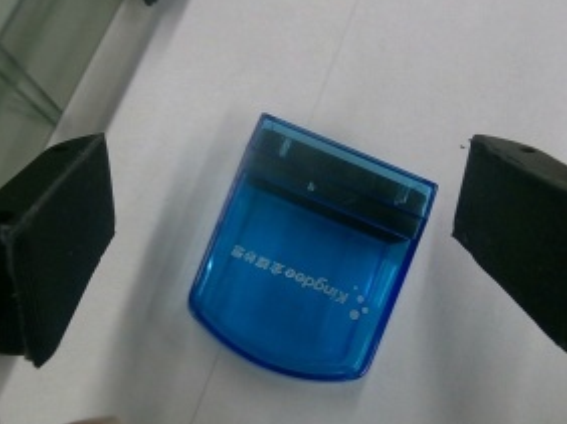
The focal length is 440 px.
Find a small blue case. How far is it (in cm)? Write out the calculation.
Pixel: (314, 252)
Edges: (265, 365), (350, 148)
Span in the image = √((350 - 265)² + (365 - 148)²) = 233 px
Actual span ≈ 5.9 cm
Distance from the camera = focal length × actual span / span in the image = 440 × 5.9 / 233 = 11.1 cm
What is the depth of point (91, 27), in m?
0.127
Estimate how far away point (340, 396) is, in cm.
12.1
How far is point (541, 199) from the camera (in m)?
0.076
